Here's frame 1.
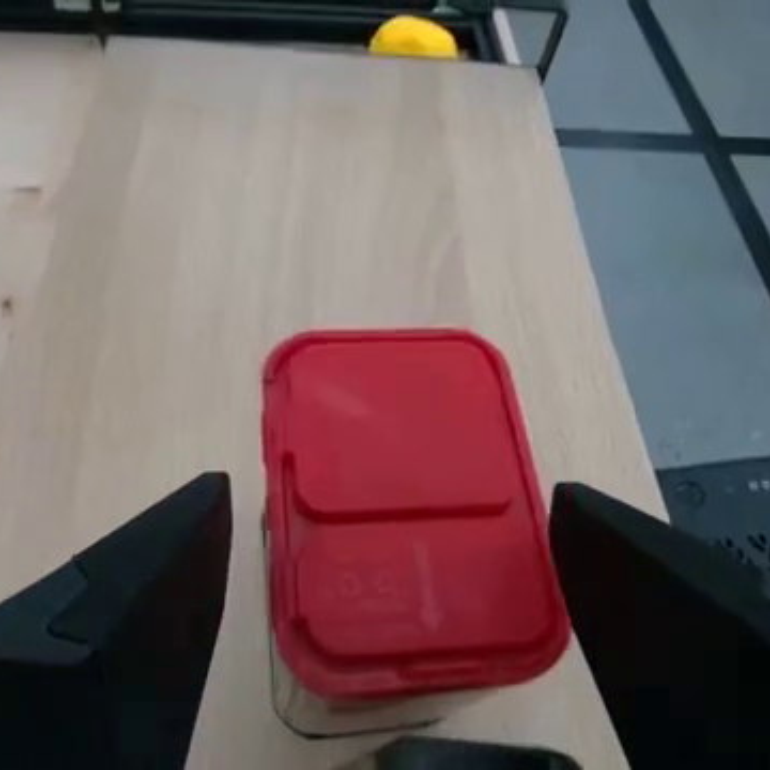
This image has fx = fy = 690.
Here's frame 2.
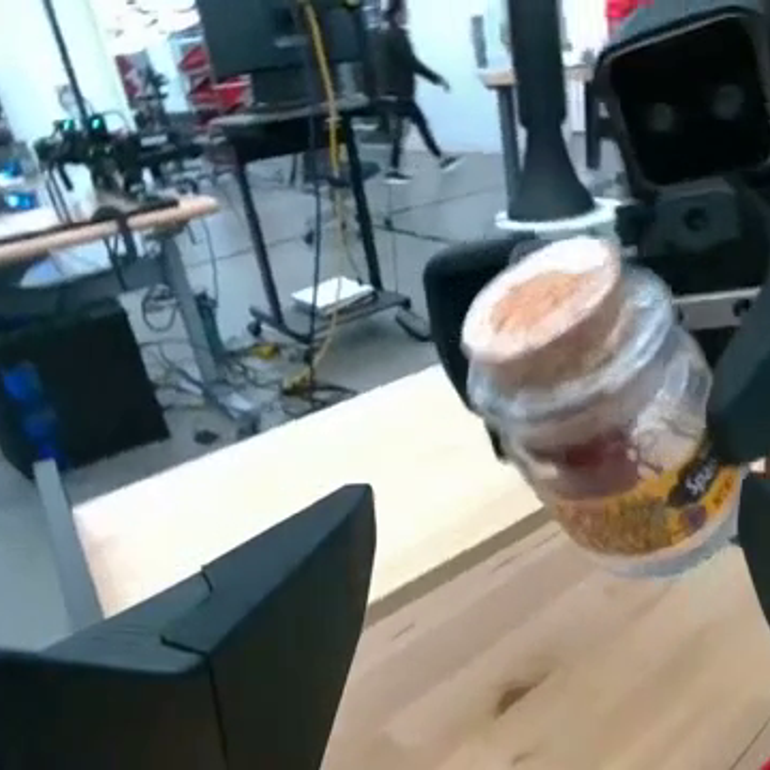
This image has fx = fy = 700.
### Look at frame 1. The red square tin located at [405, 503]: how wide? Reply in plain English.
Somewhere near 4.7 centimetres.

